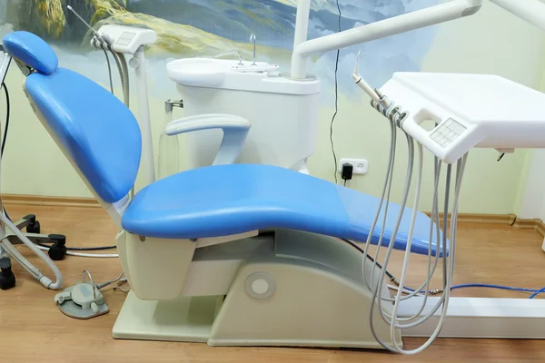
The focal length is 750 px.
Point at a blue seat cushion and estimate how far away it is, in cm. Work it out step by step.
Location: (262, 208)
Opposite edges: (133, 200), (428, 219)
Apparent span = √((428 − 133)² + (219 − 200)²) = 296 px
Physical span ≈ 107.9 cm
Distance = focal length × physical span ÷ apparent span = 750 × 107.9 ÷ 296 = 273.4 cm
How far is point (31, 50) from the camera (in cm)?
261.9
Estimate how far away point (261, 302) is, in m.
2.823
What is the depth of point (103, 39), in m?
2.937
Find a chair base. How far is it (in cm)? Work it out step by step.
Location: (270, 300)
Opposite edges: (117, 319), (387, 289)
Apparent span = √((387 − 117)² + (319 − 289)²) = 272 px
Physical span ≈ 103.1 cm
Distance = focal length × physical span ÷ apparent span = 750 × 103.1 ÷ 272 = 284.3 cm
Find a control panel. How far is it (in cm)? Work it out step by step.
Location: (128, 37)
Opposite edges: (98, 32), (156, 39)
Apparent span = √((156 − 98)² + (39 − 32)²) = 58 px
Physical span ≈ 23.0 cm
Distance = focal length × physical span ÷ apparent span = 750 × 23.0 ÷ 58 = 297.4 cm
